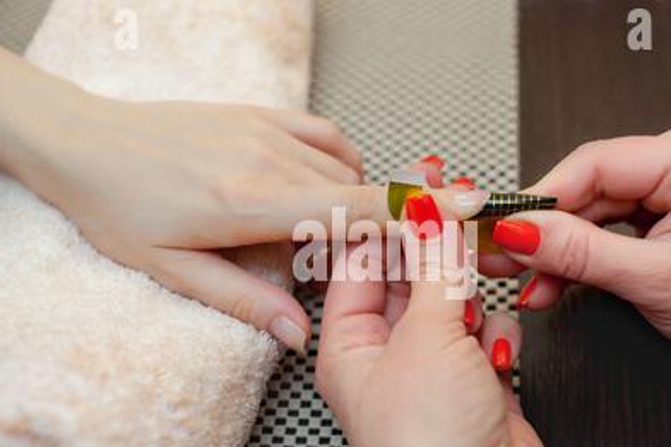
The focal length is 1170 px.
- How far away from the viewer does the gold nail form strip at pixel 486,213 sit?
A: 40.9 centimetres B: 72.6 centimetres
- A
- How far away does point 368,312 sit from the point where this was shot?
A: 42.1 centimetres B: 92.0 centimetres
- A
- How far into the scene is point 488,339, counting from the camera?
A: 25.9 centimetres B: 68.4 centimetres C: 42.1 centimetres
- C
